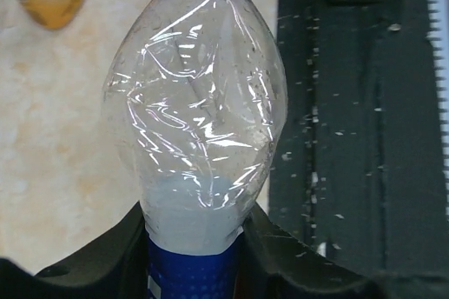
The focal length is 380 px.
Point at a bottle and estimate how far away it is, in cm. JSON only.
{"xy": [196, 91], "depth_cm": 9.2}
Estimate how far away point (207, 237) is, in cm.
9.7
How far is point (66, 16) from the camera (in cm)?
41.0
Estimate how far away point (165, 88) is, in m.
0.092
